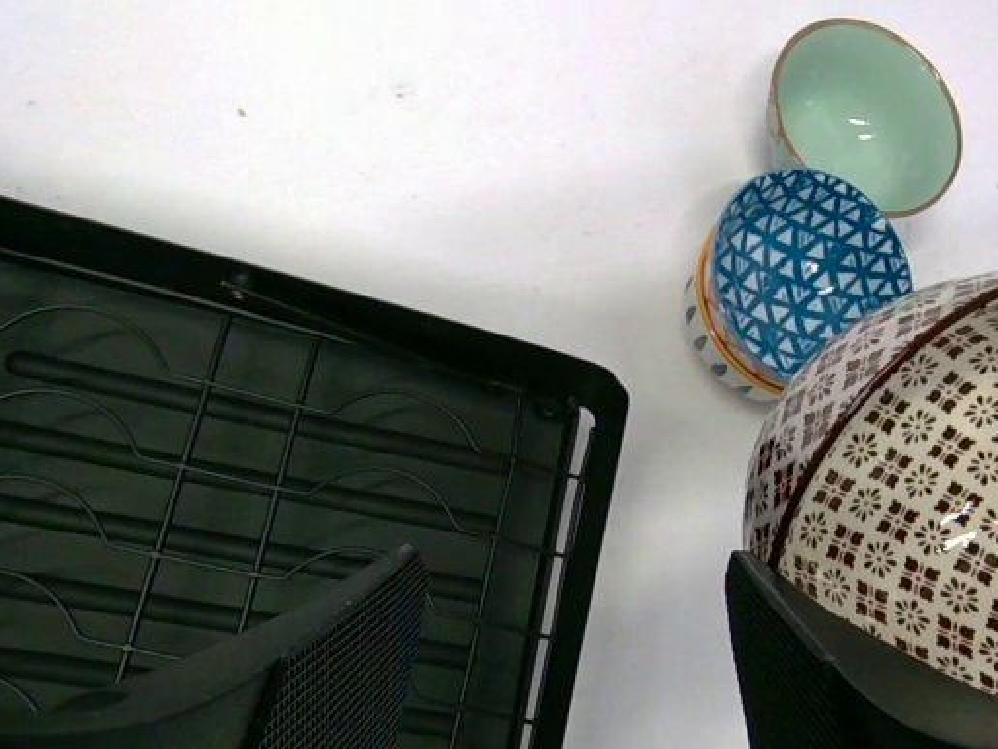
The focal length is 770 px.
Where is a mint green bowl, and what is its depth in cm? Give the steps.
Position in the image: (864, 112)
Opposite edges: (773, 74), (960, 153)
Apparent size = √((960 - 773)² + (153 - 74)²) = 203 px
Actual size ≈ 11.8 cm
Distance = focal length · actual size / apparent size = 770 · 11.8 / 203 = 44.8 cm
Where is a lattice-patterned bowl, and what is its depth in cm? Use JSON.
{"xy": [942, 492], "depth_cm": 20.4}
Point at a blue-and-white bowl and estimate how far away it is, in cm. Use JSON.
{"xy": [807, 252], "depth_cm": 42.5}
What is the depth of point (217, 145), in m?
0.38
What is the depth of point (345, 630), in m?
0.10
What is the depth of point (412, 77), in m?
0.42
